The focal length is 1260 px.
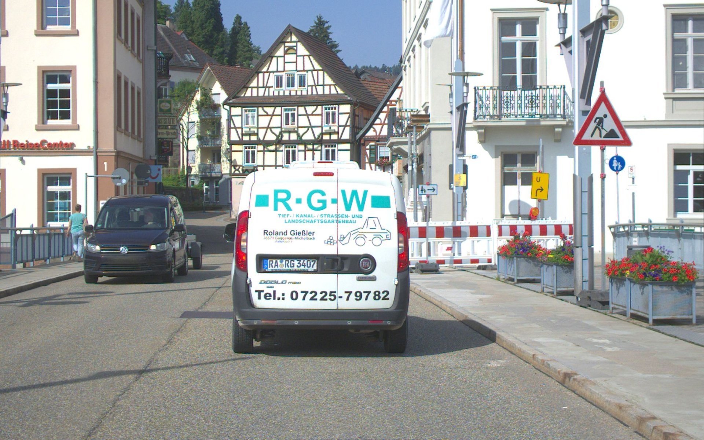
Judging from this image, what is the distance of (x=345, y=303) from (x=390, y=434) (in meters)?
3.88

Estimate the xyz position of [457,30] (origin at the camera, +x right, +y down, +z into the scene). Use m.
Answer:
(2.53, -4.32, 29.46)

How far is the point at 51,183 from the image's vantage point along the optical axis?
4314 cm

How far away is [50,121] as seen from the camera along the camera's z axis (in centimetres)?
4309

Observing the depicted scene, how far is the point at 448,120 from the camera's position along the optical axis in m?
33.8

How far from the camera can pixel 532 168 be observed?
3372 cm

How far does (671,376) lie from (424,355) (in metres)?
2.92

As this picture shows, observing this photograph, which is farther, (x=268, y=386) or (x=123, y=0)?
(x=123, y=0)

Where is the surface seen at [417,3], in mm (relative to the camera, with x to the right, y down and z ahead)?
(2556, -7898, 47155)

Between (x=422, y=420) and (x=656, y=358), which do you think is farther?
(x=656, y=358)

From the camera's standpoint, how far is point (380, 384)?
34.1 ft

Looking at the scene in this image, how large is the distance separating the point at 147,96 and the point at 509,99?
20165 mm

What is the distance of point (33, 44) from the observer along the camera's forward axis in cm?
4308

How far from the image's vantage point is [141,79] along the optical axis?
156ft

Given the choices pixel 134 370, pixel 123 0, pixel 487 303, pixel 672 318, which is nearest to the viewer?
pixel 134 370

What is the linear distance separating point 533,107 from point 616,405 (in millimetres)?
25300

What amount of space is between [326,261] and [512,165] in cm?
2243

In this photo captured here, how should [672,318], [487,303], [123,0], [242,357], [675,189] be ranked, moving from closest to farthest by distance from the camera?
1. [242,357]
2. [672,318]
3. [487,303]
4. [675,189]
5. [123,0]

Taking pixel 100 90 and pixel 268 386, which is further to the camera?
pixel 100 90

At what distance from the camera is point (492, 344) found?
1353cm

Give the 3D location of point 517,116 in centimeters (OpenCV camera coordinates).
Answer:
(451, -264, 3368)

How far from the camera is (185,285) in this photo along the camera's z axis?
23.5 metres

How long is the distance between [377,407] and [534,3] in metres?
25.8
